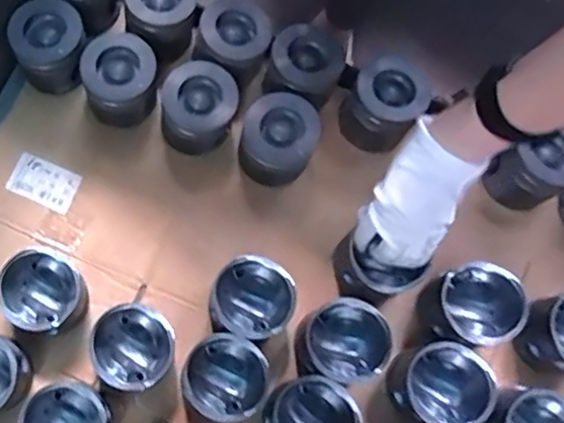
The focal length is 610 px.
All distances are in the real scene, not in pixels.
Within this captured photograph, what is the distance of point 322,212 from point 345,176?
0.06 metres

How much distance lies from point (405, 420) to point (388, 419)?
0.02 m

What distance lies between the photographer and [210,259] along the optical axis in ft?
2.33

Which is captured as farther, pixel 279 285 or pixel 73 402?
pixel 279 285

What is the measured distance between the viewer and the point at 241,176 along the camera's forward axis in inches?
28.97

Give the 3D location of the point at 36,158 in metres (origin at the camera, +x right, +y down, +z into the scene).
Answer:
(-0.292, -0.064, 0.698)

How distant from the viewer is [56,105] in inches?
28.43

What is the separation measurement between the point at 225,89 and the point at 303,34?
0.12 m

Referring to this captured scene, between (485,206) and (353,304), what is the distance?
0.805ft

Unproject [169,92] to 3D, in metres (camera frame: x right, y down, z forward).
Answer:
(-0.127, -0.134, 0.683)

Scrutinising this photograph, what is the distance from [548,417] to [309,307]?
0.853 ft

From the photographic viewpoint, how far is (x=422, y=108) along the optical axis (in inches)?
28.53

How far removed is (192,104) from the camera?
692 millimetres

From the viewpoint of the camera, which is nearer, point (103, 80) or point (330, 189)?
point (103, 80)

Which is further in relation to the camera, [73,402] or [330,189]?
[330,189]

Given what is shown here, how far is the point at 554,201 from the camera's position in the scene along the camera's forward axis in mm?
784

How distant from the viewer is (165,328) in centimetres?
60.3

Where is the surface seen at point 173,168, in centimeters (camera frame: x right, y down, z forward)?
(-13.1, -5.2, 72.9)

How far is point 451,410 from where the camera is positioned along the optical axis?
2.117ft

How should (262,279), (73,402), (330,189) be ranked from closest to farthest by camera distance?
1. (73,402)
2. (262,279)
3. (330,189)

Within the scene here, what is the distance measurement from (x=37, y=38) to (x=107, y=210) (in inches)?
8.44

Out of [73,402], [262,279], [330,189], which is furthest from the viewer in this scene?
[330,189]

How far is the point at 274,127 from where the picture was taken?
2.274 ft
